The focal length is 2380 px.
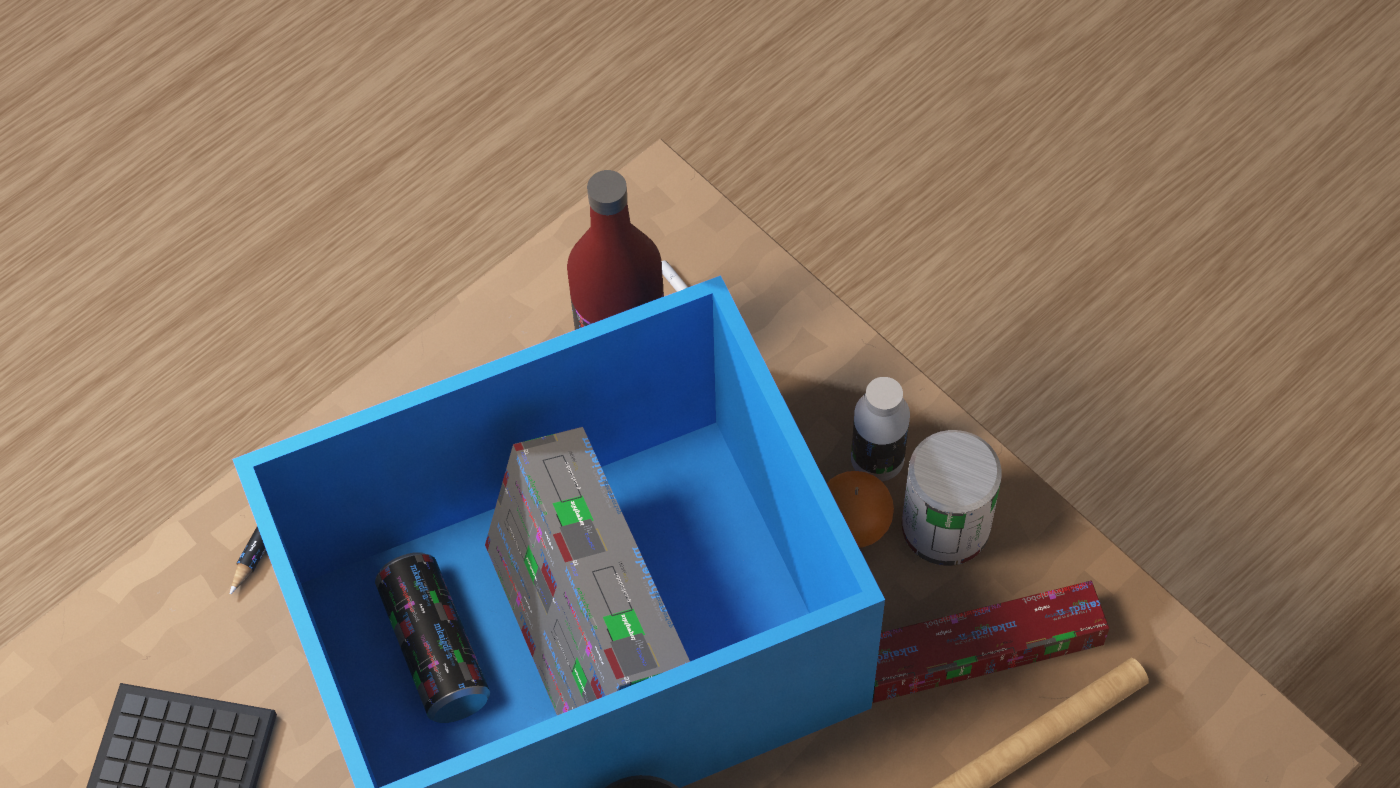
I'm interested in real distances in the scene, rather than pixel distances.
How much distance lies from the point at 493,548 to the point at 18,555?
1.28 m

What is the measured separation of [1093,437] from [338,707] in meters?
1.59

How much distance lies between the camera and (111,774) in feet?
6.19

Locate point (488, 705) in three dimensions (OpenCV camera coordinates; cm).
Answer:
(-17.1, 25.2, 192.3)

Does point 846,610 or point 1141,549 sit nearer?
point 846,610

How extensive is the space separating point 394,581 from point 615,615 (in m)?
0.23

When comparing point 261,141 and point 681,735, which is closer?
point 681,735

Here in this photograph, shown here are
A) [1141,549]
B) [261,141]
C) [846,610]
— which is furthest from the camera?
[261,141]

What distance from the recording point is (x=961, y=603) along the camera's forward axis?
1.96 m

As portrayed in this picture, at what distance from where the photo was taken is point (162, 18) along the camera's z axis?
134.80 inches

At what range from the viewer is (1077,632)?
190.8 centimetres

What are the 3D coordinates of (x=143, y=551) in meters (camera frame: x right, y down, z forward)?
(-0.467, 0.132, 1.997)

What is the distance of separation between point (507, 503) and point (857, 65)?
5.289 feet

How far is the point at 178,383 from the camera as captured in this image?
313.8cm

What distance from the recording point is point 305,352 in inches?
124.30

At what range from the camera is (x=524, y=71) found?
3.37m

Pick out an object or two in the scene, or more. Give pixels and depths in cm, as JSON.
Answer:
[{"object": "bottle", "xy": [880, 429], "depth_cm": 193.9}, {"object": "can", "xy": [950, 497], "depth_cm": 188.5}]

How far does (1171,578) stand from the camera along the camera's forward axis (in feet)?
9.78
